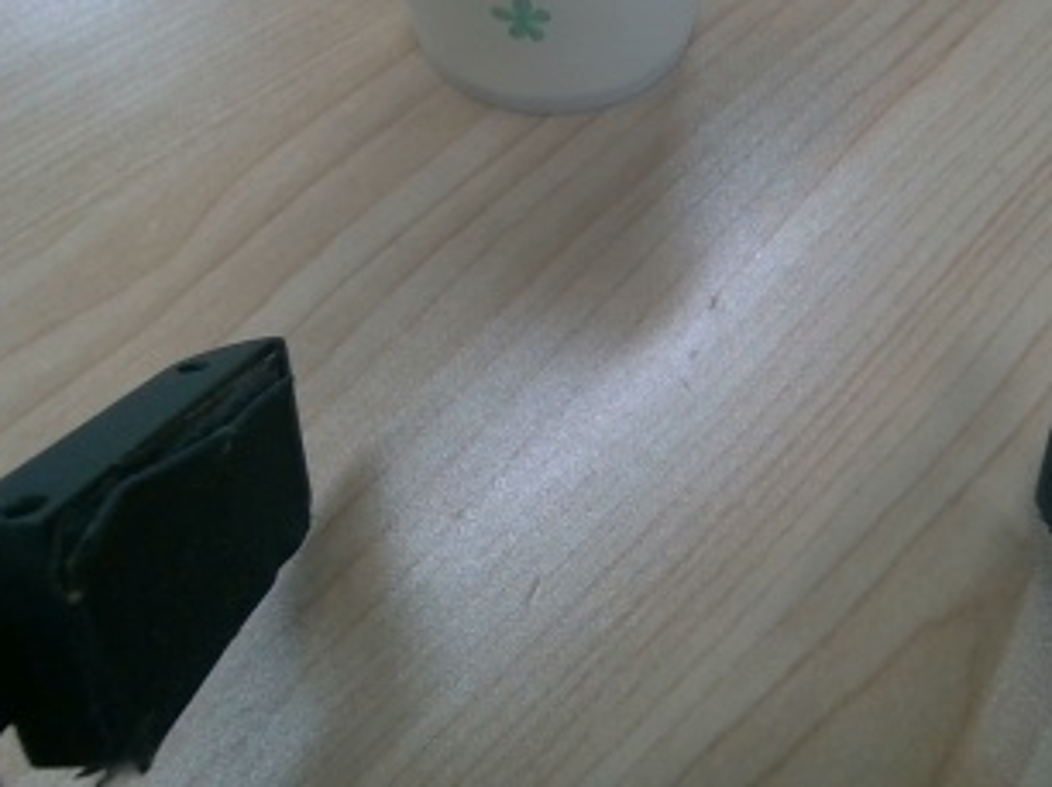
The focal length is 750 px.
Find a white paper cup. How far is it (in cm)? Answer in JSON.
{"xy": [551, 36], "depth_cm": 11.6}
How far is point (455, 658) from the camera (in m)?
0.093
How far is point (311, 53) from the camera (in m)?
0.138
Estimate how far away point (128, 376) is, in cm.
10.9
